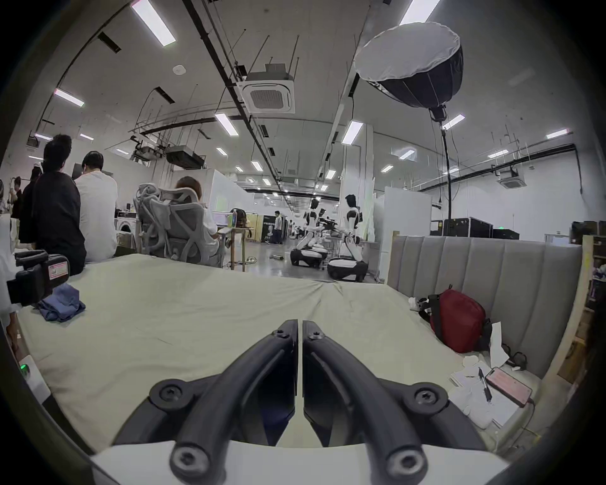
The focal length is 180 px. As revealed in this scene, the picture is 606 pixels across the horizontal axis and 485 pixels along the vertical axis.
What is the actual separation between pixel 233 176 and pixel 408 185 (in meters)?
7.72

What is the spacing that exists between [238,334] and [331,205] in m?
7.52

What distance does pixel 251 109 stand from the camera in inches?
118.67

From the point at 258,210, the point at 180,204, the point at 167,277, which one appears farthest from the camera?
the point at 258,210

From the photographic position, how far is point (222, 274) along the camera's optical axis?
0.99 meters

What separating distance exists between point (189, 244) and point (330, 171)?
6.90m

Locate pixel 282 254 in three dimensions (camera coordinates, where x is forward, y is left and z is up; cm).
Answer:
(538.5, 62.9, -34.0)

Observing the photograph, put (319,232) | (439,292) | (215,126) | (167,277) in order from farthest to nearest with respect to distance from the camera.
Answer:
(215,126), (319,232), (167,277), (439,292)

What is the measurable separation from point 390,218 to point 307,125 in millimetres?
5052

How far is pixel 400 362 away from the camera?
0.35 m

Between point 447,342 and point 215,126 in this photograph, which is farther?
point 215,126

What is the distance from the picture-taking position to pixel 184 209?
1048 millimetres

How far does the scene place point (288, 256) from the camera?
5.03m

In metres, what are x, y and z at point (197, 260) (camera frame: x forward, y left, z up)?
(1.315, 0.868, -0.148)

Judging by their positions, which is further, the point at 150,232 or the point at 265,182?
the point at 265,182

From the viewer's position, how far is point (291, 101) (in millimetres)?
2758

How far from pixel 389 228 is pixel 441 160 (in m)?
6.26

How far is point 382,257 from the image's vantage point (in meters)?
3.07

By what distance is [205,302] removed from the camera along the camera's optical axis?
60.1cm

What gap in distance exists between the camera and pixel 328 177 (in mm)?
7420

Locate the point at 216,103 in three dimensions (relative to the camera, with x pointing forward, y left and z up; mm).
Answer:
(4253, 2802, 4516)

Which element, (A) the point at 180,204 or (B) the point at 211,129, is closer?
(A) the point at 180,204

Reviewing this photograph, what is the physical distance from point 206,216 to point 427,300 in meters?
1.43
